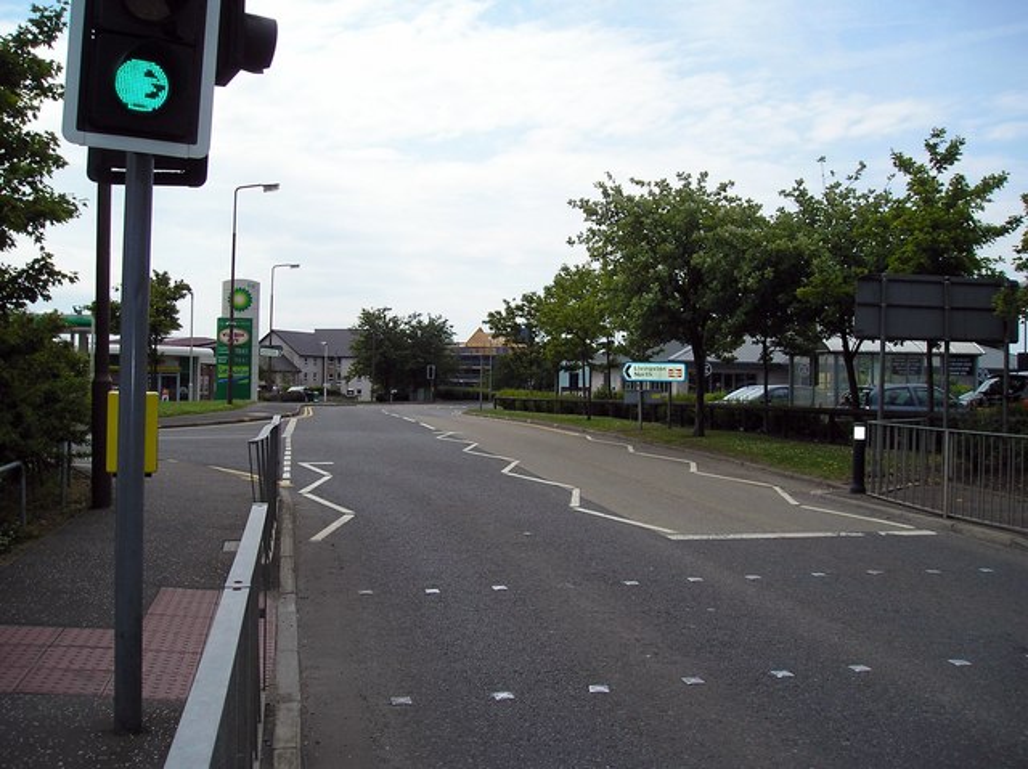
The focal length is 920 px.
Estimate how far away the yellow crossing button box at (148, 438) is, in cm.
387.5
